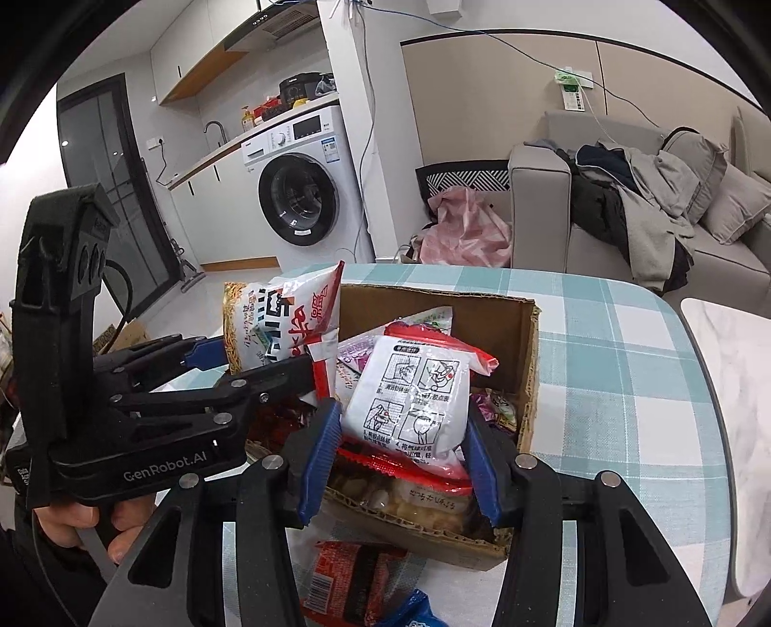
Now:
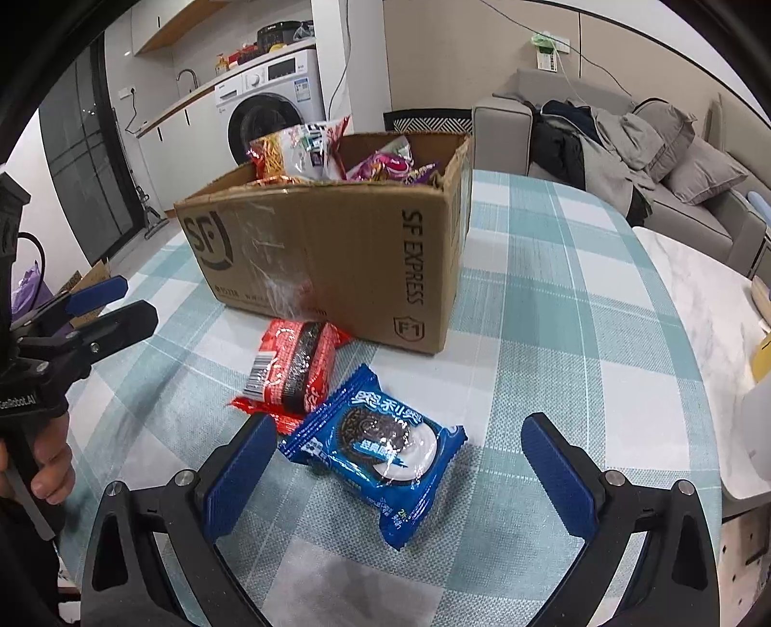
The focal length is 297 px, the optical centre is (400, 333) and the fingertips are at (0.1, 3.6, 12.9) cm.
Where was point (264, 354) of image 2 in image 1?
[322, 578]
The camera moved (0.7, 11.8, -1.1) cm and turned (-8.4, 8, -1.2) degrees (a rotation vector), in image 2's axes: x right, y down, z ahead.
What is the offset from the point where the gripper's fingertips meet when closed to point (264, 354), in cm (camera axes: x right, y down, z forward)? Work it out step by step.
In image 1: (322, 578)
Lens distortion: too large to triangulate
Depth ≈ 15.5 cm
Right of the camera ≈ -7.7 cm
Down from the camera ≈ 1.2 cm
Offset = (right, down, depth) − fingertips = (-7.7, 1.2, 15.5) − (0.1, 3.6, 12.9) = (-7.8, -2.4, 2.6) cm
Between the fingers? no
